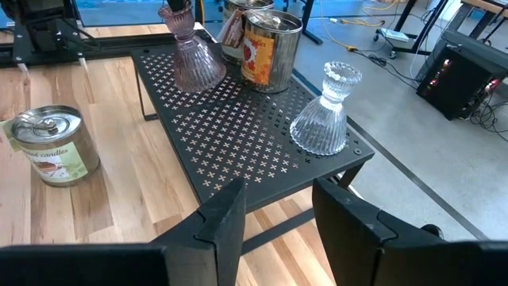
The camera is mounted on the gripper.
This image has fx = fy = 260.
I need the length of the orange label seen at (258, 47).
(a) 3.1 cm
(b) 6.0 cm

b

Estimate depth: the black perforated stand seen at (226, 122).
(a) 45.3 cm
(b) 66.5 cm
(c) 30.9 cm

c

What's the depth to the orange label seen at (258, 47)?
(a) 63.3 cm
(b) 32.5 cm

b

